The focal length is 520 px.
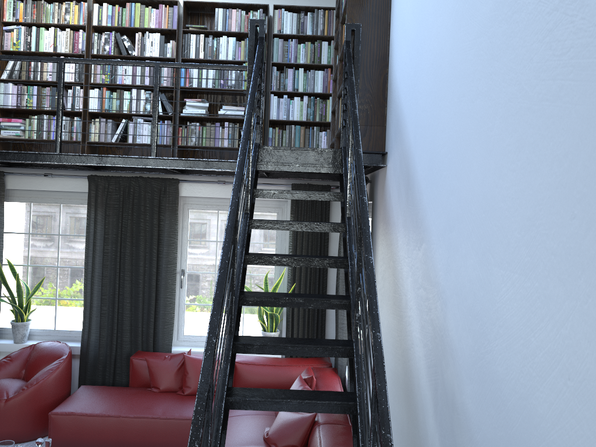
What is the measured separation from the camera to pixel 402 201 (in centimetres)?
280

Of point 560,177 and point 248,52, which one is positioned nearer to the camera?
point 560,177

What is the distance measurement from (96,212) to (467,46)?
4.40 meters

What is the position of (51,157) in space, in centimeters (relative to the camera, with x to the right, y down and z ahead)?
(-214, -39, 447)

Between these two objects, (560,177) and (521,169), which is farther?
(521,169)

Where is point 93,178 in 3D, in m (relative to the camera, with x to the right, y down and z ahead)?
(-2.10, -0.25, 5.30)

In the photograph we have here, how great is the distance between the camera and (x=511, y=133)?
141 centimetres

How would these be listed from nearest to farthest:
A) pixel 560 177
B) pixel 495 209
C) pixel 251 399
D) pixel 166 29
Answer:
pixel 560 177, pixel 495 209, pixel 251 399, pixel 166 29

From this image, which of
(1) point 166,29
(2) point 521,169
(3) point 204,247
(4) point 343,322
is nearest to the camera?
(2) point 521,169

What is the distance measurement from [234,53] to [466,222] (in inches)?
155

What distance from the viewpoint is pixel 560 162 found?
114cm

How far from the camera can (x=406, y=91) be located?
2814mm

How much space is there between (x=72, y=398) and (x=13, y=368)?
2.60 feet

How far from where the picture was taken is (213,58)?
5.15m

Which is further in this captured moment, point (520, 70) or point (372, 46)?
point (372, 46)

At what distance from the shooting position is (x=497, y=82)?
152 centimetres

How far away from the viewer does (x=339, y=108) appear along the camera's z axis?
395 centimetres

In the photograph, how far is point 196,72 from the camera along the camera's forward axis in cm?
514

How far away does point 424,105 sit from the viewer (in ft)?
7.87

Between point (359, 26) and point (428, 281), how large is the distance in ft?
6.18

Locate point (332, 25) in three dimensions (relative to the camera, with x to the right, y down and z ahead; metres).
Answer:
(0.34, -1.78, 5.16)

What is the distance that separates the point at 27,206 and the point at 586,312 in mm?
5702

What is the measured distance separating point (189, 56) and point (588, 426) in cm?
486
